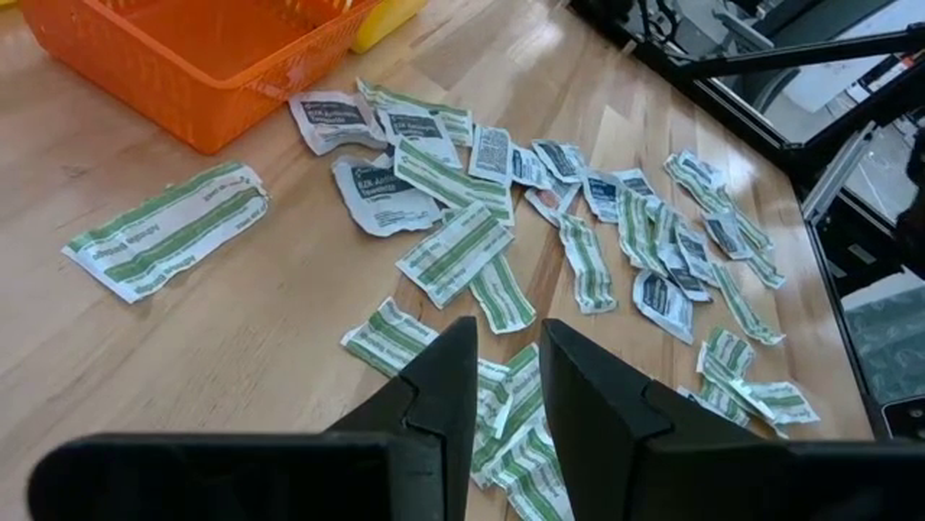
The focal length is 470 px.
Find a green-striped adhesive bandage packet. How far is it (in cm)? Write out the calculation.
Pixel: (149, 245)
Edges: (93, 276), (260, 187)
Span in the image = √((260 − 93)² + (276 − 187)²) = 189 px
Physical span ≈ 8.1 cm
Distance from the camera = focal length × physical span ÷ span in the image = 470 × 8.1 ÷ 189 = 20.1 cm
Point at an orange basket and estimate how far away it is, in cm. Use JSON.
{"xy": [255, 38], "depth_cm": 29.6}
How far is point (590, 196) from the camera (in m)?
0.385
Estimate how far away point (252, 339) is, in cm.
19.6
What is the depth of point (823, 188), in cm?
63.6
